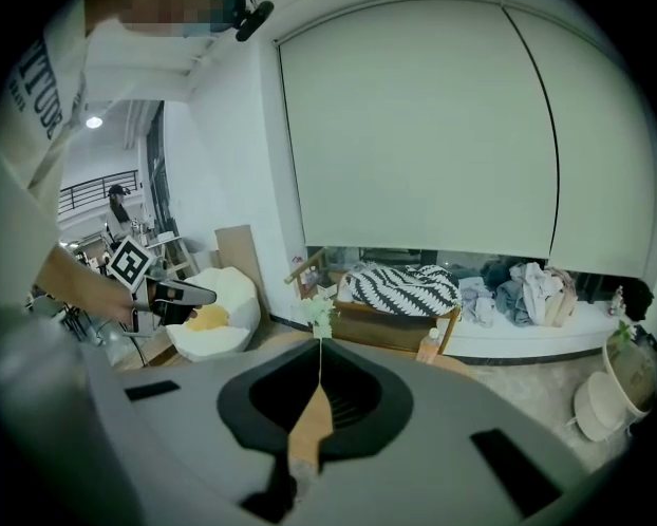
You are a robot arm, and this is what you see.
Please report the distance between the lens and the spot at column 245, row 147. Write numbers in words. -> ninety-two centimetres
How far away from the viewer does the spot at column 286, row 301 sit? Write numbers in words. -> one hundred thirty-three centimetres
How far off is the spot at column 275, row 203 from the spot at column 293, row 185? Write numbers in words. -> twenty-three centimetres
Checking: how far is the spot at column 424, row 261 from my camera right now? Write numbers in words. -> one hundred thirteen centimetres
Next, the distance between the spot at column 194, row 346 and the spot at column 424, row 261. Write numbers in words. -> one hundred eighty-four centimetres
